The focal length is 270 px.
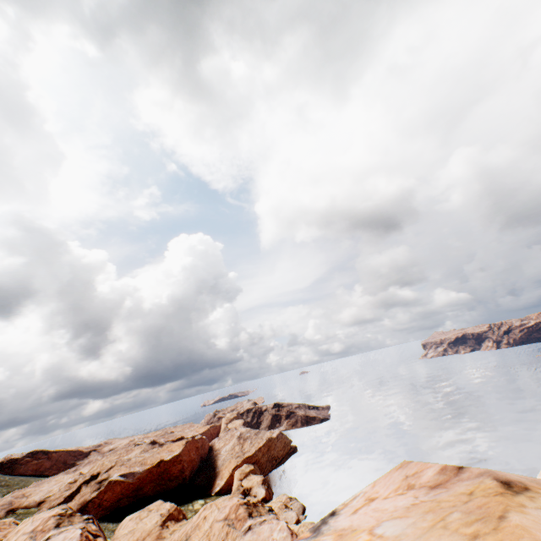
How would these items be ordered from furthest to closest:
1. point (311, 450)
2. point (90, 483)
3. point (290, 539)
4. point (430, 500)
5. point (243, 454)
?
point (311, 450) > point (243, 454) > point (90, 483) > point (290, 539) > point (430, 500)

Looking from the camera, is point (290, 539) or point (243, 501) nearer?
point (290, 539)

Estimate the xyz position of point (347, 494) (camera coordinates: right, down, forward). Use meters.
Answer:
(14.08, 41.30, 49.78)

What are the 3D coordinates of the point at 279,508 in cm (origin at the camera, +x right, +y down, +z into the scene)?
(148, 3970, 4512)

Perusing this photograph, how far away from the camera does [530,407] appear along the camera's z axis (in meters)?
68.6

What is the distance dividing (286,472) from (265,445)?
7342 mm

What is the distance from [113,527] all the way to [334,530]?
6248 centimetres

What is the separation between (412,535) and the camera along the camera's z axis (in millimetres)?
3377

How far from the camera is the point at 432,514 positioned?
12.2 feet

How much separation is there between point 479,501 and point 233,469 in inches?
2903

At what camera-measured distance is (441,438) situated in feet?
208

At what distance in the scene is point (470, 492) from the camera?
12.6 ft

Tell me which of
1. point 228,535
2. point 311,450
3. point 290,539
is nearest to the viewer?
point 290,539

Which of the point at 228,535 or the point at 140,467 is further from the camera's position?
the point at 140,467

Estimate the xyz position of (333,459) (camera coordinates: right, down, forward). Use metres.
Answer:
(15.51, 46.53, 66.62)

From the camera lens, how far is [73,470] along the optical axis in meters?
72.8

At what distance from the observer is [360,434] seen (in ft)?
258

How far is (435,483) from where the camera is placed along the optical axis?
493cm

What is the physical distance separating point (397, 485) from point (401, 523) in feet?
7.78

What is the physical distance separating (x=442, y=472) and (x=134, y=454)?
96573mm

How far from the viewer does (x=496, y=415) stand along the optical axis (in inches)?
2697

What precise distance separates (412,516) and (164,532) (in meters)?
51.4

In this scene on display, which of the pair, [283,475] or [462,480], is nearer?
[462,480]
